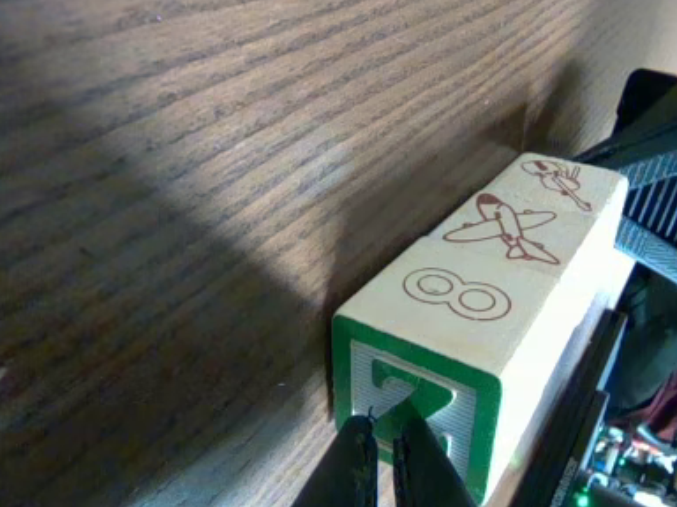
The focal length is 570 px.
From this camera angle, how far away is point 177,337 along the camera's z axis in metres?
0.07

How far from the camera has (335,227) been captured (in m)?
0.09

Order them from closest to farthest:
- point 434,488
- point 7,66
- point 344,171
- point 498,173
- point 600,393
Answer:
point 7,66 < point 434,488 < point 344,171 < point 498,173 < point 600,393

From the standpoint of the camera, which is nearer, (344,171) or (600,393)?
(344,171)

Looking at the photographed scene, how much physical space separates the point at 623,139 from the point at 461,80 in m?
0.07

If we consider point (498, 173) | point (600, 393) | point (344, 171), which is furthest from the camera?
point (600, 393)

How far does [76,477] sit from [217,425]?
0.069 ft

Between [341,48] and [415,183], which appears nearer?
[341,48]

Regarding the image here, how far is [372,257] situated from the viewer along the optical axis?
0.10 m

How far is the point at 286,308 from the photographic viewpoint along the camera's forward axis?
0.09m

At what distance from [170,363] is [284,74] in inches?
1.48

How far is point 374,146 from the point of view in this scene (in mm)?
94

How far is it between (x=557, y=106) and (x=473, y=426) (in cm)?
12.7

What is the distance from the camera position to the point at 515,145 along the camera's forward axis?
0.15 metres

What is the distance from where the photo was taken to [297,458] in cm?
10.4

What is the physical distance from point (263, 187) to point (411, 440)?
41 mm

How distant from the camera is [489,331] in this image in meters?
0.09

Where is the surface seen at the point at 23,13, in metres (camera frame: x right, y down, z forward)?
(-0.024, -0.019, 0.046)

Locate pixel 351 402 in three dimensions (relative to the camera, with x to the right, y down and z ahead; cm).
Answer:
(0.3, 2.6, 10.2)

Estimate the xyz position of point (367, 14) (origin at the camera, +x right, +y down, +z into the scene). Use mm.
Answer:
(4, -34, 81)

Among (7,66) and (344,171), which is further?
(344,171)

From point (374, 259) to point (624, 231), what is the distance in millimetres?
97

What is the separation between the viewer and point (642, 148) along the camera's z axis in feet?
0.51
